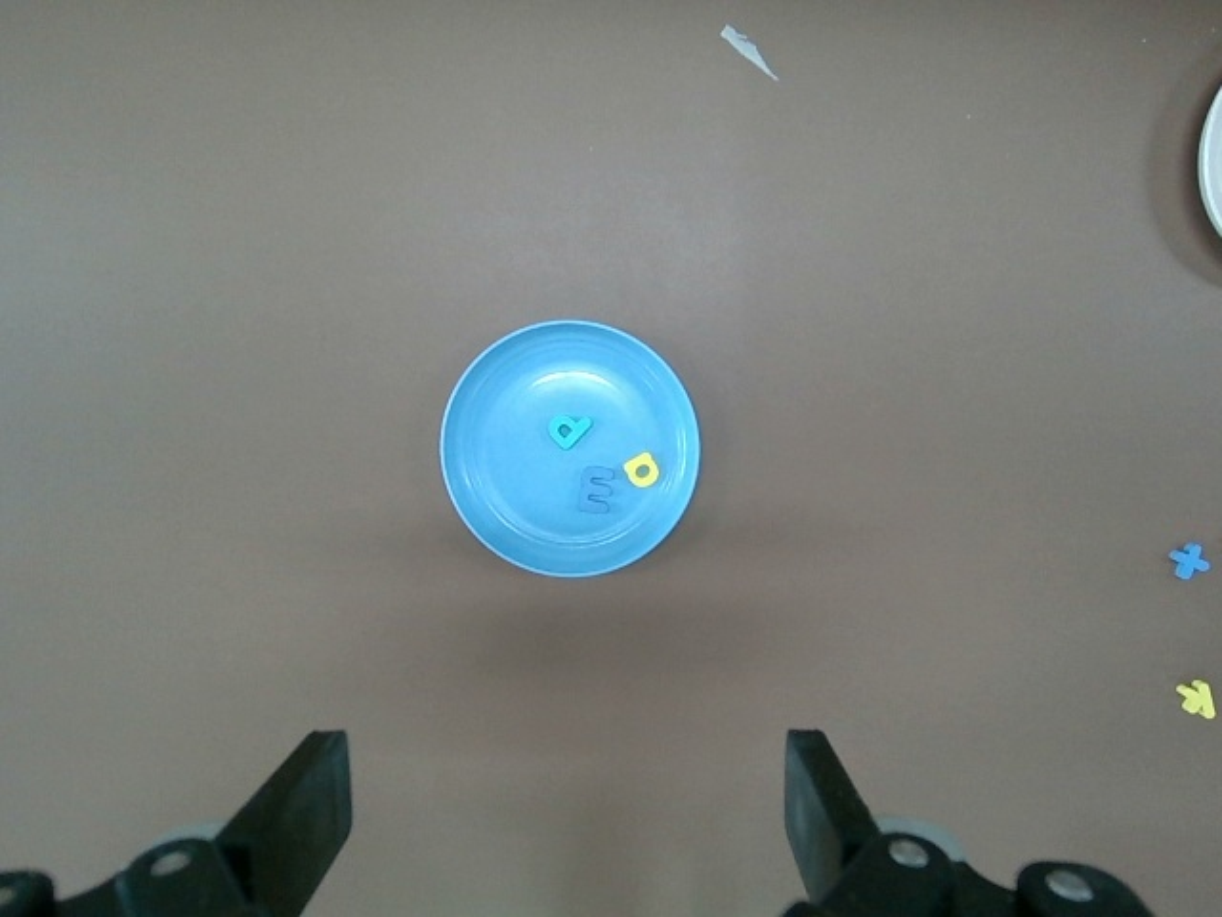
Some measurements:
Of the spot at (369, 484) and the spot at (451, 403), the spot at (451, 403) is higher.
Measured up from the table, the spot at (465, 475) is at 1.7 cm.
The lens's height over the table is 58.6 cm.
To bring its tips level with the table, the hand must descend 43.2 cm.
